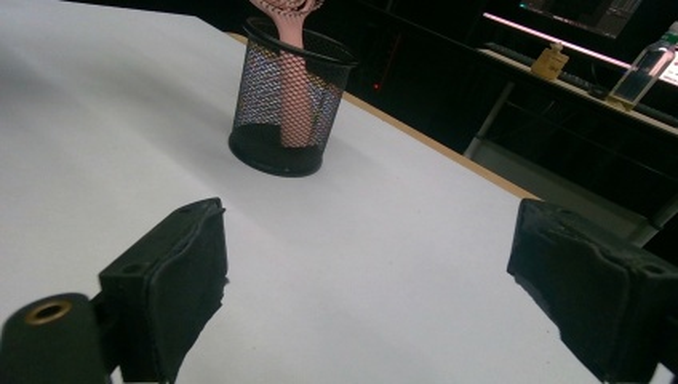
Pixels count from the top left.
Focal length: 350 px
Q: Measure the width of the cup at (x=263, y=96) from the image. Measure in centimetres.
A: ~8 centimetres.
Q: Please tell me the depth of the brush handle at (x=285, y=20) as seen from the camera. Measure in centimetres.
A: ~27 centimetres.
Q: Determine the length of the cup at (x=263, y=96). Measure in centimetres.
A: ~12 centimetres.
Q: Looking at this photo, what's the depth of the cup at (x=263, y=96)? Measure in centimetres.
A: ~25 centimetres.
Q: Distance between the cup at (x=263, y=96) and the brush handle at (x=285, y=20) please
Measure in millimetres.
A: ~71 millimetres.
